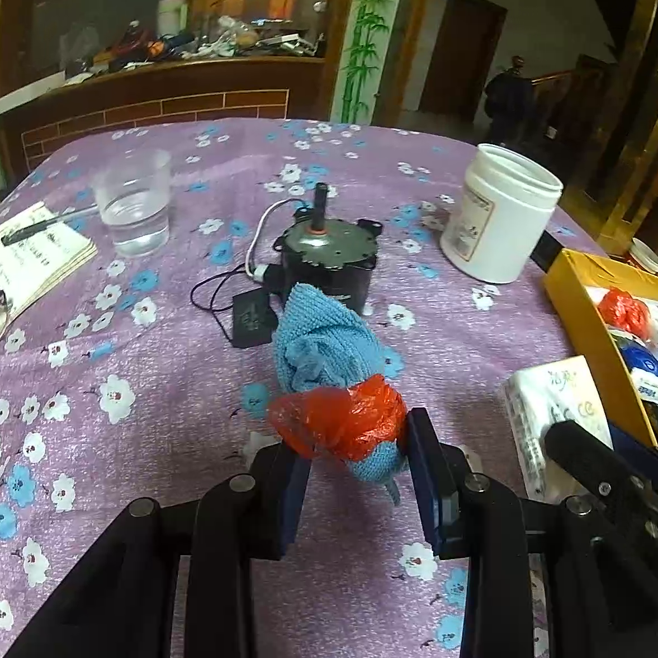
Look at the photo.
If a gripper is opened to exactly fit the red plastic bag at (346, 422) and then used on the white jar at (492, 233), would the opening be too wide or too narrow?
=> too narrow
Suppose you set the red plastic bag at (346, 422) and the white jar one over the other. Which one could fully conceal the other beneath it, the red plastic bag at (346, 422) or the white jar?
=> the white jar
If a grasp were aimed at the exact centre of this view, on which side of the gripper would the white jar be, left or right?
=> right
Suppose the white jar gets bumped leftward in the photo. Does that move it toward the centre?
=> yes
